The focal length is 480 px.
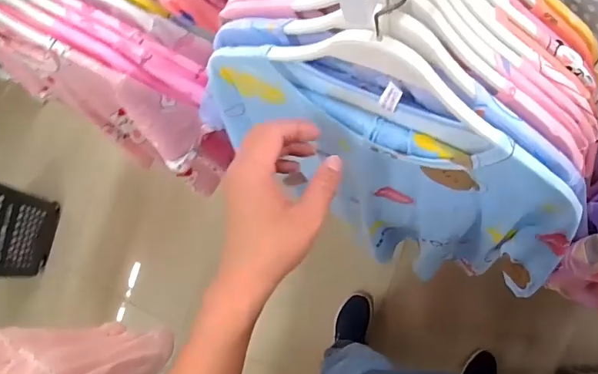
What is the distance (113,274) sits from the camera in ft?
5.390

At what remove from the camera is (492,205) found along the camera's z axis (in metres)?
0.478

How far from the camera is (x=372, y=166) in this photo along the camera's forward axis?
52.6 cm

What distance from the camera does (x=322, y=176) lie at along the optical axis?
1.217 ft

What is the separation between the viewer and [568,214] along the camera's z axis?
39.6cm

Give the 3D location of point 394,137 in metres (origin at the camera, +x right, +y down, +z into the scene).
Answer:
(0.094, -0.051, 0.466)

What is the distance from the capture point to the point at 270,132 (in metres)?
0.359

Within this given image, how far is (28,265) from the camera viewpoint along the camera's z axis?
1.563 m

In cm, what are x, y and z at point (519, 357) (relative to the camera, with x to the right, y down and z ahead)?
(65.5, 49.1, 123.3)

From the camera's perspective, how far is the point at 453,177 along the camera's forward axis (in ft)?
1.499

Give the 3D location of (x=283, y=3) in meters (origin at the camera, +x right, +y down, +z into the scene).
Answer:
(-0.018, -0.183, 0.444)

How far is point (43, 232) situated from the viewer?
1607 mm

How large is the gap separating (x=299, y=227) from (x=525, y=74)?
0.246 meters
